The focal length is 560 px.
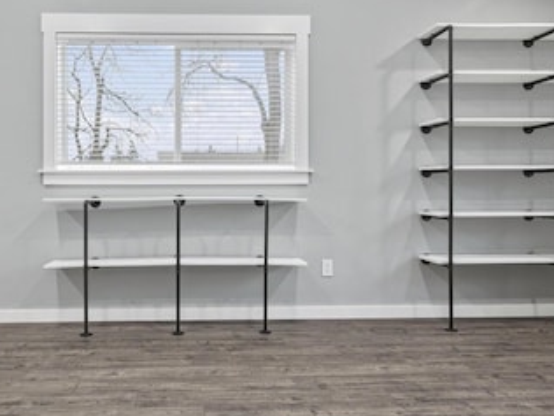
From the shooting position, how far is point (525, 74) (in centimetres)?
405

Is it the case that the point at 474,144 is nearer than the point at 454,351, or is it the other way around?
the point at 454,351

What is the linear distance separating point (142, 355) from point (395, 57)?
275 centimetres

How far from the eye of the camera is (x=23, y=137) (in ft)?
12.5

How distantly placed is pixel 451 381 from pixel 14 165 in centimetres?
308

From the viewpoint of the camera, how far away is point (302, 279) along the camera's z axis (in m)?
4.16

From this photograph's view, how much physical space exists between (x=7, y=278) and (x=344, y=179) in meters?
2.53

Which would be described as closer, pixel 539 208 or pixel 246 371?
pixel 246 371

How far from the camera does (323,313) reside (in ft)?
13.7

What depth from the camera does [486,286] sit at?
4.38 metres

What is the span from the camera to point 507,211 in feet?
14.3

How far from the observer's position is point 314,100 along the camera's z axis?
413 centimetres

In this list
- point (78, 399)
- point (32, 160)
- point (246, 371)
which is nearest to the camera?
point (78, 399)

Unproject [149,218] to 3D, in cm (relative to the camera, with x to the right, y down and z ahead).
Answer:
(-92, 8, 395)

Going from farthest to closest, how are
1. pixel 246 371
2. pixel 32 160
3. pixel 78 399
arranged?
pixel 32 160, pixel 246 371, pixel 78 399

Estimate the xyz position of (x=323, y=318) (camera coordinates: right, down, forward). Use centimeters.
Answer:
(32, 80, 416)

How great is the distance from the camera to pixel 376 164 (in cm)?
422

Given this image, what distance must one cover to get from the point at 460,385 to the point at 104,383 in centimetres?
175

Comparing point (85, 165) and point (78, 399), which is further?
point (85, 165)

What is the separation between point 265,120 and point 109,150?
3.81 feet

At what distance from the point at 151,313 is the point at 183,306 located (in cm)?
23

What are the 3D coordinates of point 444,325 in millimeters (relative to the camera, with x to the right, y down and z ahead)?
(1146, 818, 4118)

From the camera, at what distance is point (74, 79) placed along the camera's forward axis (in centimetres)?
389
